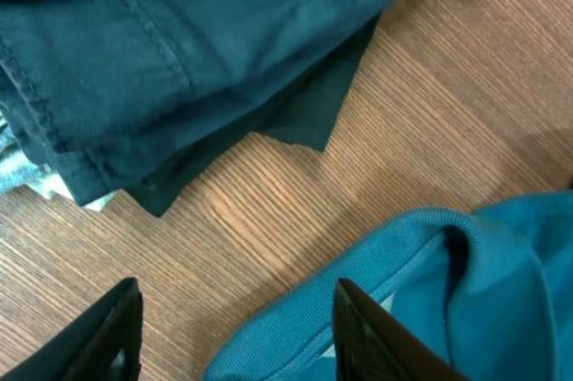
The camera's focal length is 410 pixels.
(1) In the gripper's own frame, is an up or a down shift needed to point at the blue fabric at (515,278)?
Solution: down
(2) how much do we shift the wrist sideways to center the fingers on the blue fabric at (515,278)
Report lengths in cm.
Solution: right: 13.5
